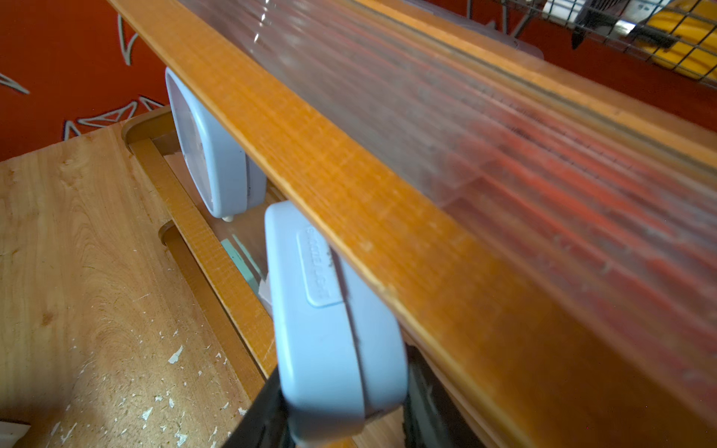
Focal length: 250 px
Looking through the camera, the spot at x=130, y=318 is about 31.6 cm away.
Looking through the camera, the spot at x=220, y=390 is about 27.9 cm away.
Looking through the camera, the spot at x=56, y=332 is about 30.4 cm away.
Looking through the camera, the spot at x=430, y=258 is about 4.6 cm away.
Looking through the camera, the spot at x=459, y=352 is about 3.9 cm away.
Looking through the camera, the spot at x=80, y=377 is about 28.0 cm away.
